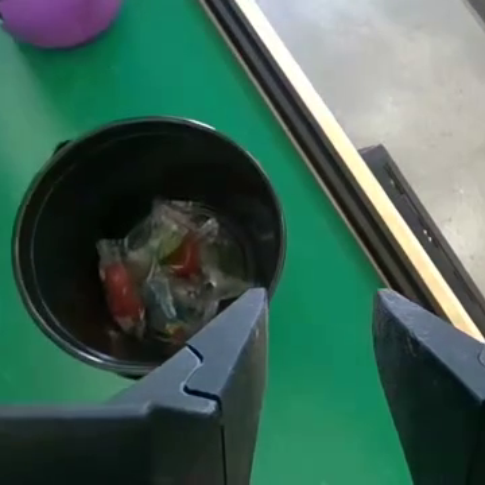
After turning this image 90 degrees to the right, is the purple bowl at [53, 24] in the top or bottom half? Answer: top
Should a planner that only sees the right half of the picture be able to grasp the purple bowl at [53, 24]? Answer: no
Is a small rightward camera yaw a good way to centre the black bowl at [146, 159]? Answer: no
